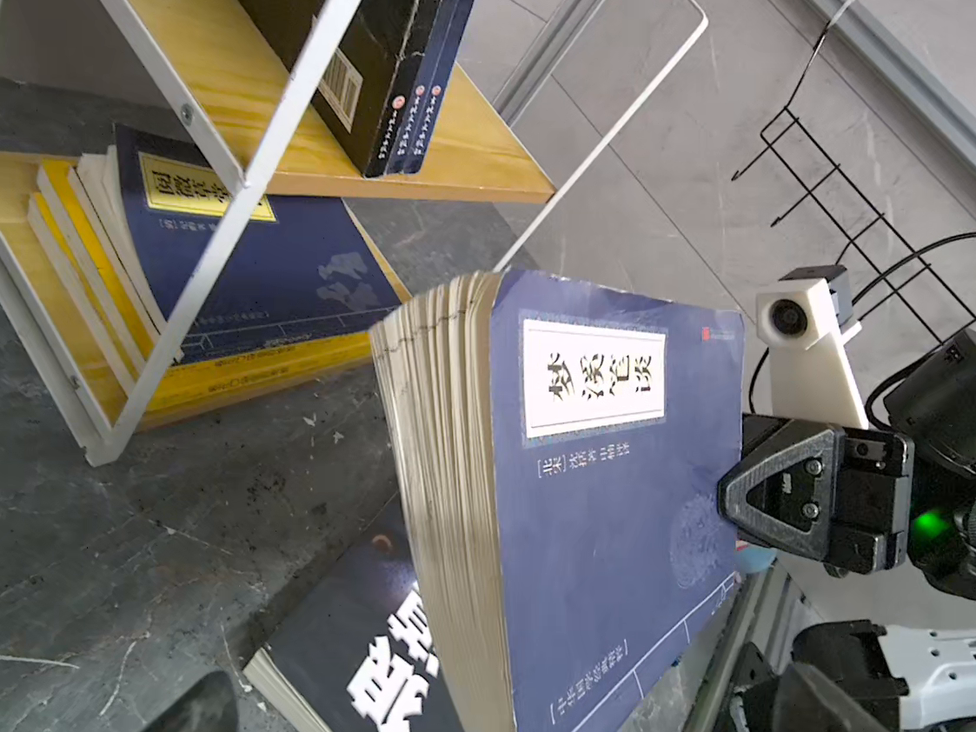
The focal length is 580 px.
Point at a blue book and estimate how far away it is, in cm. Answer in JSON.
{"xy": [560, 389], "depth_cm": 17.9}
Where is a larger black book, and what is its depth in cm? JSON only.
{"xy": [346, 671], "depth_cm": 33.7}
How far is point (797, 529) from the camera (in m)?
0.30
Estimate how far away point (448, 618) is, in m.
0.17
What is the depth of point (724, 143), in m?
0.79
